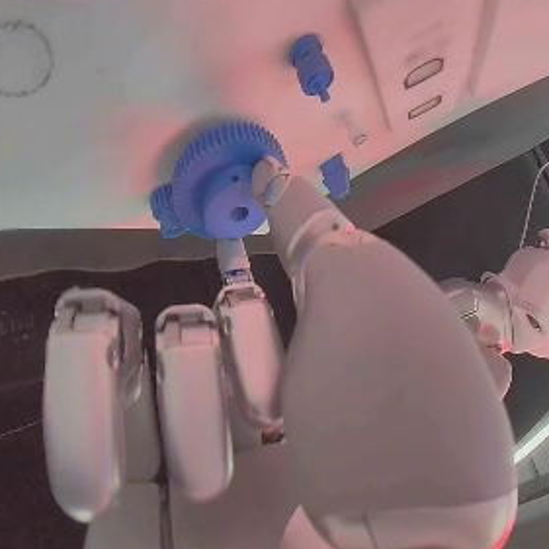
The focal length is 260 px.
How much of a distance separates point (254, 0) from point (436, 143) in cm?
24.2

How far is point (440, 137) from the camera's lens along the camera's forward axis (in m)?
0.218

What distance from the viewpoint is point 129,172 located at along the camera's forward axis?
0.122 metres

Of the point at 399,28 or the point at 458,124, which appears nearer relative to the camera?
the point at 399,28

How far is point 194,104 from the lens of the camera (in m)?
0.102

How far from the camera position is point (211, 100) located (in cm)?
10.3

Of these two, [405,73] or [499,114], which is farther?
[499,114]

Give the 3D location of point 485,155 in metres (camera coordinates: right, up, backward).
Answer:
(0.338, 0.161, -0.324)

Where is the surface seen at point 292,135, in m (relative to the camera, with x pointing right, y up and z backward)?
(0.010, 0.067, -0.150)

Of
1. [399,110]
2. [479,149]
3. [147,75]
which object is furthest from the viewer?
[479,149]

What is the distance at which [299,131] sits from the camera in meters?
0.150

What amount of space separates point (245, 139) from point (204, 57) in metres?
0.039

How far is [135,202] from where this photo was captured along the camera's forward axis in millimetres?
147

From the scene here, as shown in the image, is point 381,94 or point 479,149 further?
point 479,149

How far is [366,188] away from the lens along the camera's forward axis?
300 mm

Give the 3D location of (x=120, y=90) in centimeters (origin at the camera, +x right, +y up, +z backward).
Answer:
(-5.7, 5.3, -7.9)

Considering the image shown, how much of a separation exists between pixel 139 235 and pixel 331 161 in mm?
154

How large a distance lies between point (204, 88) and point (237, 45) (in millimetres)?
20

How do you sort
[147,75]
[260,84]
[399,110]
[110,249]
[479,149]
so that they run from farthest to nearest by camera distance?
[479,149] > [110,249] > [399,110] > [260,84] > [147,75]

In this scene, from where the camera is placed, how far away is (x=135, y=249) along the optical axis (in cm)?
20.8

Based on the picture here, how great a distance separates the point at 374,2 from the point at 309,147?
99 mm

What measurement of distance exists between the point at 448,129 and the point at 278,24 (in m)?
0.210

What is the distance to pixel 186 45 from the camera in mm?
75
